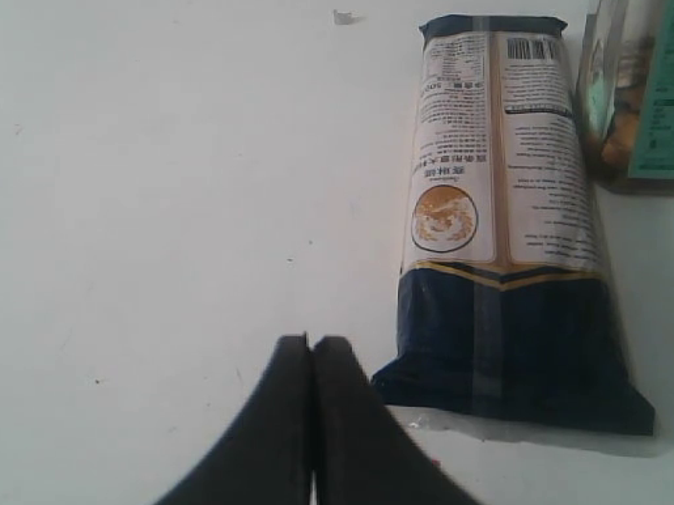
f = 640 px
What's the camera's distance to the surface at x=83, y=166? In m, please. It's about 0.407 meters away.
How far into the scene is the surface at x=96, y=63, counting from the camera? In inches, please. About 20.2 inches.
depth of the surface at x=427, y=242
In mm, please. Approximately 278 millimeters.
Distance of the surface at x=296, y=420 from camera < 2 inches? no
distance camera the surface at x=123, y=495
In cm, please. About 24.6 centimeters.
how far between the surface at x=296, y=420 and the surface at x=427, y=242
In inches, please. About 7.8 inches, straight-line.
